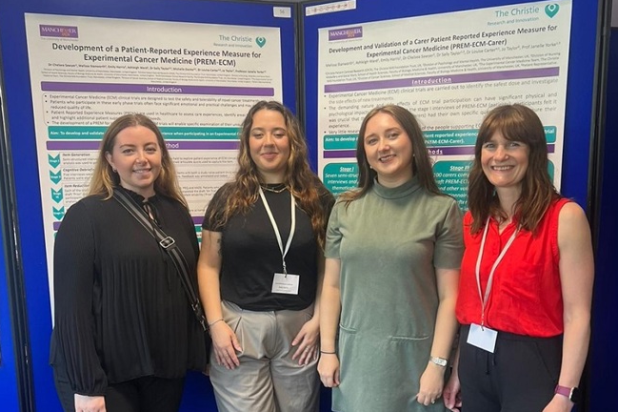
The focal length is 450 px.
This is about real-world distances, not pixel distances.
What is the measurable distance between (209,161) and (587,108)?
1.60 meters

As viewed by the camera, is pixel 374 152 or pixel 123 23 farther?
pixel 123 23

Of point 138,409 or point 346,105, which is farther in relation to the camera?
point 346,105

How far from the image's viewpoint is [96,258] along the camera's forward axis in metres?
1.51

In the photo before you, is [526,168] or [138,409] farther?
[138,409]

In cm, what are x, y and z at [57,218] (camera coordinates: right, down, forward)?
(-112, 6, 202)

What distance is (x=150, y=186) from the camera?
172cm

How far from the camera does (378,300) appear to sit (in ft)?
5.13

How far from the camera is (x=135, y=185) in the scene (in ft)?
5.42

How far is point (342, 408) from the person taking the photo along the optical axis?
171cm

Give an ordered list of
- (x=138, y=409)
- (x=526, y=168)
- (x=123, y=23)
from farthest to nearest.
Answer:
(x=123, y=23), (x=138, y=409), (x=526, y=168)

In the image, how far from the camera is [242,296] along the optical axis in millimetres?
1757

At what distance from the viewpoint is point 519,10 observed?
1.75 meters

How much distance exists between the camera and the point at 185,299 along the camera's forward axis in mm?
1702

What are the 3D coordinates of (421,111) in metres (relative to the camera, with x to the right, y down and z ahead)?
(0.49, -0.41, 1.95)

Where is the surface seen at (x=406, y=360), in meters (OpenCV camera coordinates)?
(0.34, 0.54, 1.57)

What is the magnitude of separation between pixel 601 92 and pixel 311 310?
54.0 inches

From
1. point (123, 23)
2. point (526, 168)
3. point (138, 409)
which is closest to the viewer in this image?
point (526, 168)

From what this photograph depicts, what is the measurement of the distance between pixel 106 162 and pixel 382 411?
1.34 meters

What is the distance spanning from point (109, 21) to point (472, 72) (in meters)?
1.58

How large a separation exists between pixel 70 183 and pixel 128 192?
0.57 meters

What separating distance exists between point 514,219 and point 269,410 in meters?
1.19

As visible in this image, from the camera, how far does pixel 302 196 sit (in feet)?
5.93
